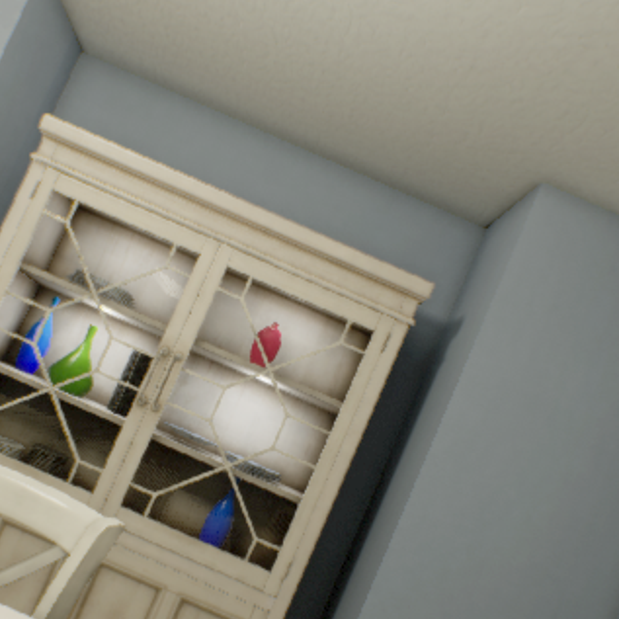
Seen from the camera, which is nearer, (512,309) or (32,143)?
(512,309)

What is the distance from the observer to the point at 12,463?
6.67 feet

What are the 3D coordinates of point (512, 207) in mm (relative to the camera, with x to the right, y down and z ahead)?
(787, -375, 2652)

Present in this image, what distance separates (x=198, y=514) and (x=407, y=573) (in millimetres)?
871

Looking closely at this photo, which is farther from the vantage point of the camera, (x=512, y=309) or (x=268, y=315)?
(x=268, y=315)

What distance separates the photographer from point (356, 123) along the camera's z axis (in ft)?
8.36

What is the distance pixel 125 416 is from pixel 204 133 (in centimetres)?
131

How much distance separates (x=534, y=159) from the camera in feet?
7.59

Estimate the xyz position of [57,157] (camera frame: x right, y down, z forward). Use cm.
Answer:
(-91, -53, 226)

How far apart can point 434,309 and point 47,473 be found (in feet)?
5.70

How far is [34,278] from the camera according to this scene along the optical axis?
2.37m

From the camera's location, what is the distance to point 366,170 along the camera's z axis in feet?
9.40

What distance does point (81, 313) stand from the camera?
255 centimetres

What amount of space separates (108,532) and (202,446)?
129cm

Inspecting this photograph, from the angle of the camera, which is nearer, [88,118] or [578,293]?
[578,293]

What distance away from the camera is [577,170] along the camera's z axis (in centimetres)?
228

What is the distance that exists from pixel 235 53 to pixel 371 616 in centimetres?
207

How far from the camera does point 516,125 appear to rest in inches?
86.1

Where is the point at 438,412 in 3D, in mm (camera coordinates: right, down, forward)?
(459, 390, 2289)

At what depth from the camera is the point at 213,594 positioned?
6.63 feet

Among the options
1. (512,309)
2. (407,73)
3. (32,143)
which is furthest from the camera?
(32,143)

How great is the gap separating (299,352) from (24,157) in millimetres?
1438

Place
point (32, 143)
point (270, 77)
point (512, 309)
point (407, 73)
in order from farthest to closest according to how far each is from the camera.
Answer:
point (32, 143) > point (270, 77) > point (512, 309) > point (407, 73)
